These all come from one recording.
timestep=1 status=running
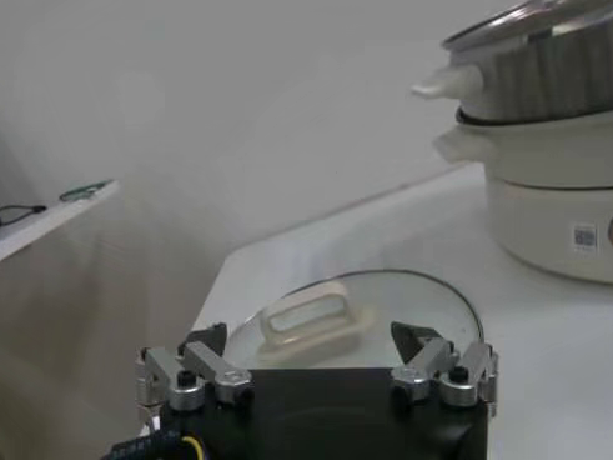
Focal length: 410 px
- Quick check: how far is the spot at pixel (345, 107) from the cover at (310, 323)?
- about 0.435 m
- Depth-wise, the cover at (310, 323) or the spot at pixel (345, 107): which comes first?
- the cover at (310, 323)
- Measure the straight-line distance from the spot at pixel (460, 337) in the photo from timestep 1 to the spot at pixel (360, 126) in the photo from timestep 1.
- about 0.450 m
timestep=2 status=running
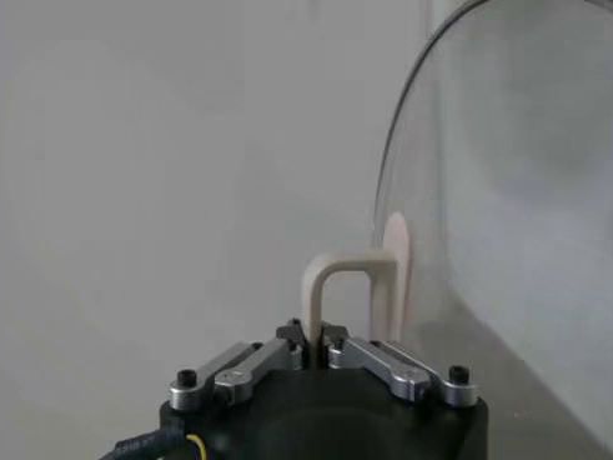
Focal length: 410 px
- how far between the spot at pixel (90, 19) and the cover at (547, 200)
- about 0.618 m
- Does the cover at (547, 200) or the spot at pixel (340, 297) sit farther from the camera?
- the spot at pixel (340, 297)
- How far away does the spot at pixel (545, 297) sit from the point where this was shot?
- about 0.378 m
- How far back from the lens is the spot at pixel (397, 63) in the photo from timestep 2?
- about 0.589 m
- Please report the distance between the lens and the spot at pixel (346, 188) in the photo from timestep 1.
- about 0.745 m
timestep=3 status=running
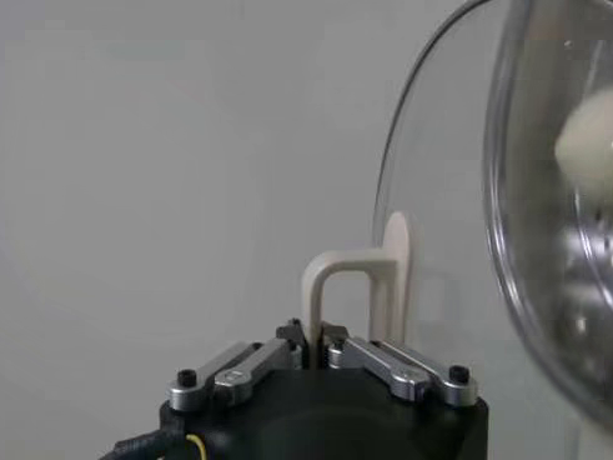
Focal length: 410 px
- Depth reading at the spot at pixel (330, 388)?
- about 0.165 m
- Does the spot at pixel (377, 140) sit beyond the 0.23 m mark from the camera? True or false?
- true
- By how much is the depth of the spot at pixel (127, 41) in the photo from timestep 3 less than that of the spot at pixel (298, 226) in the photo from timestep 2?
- 0.104 m
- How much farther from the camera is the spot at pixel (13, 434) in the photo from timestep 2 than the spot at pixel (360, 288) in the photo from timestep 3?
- 0.154 m
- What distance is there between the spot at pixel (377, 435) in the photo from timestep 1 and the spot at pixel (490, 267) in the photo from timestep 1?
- about 0.333 m
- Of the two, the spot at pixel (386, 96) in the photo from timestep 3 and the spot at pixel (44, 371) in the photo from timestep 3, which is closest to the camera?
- the spot at pixel (386, 96) in the photo from timestep 3
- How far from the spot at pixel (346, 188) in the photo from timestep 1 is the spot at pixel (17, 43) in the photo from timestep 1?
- about 0.632 m
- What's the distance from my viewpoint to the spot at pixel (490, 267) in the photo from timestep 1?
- about 0.422 m
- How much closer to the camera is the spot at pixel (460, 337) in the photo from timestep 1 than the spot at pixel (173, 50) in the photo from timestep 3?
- 0.193 m
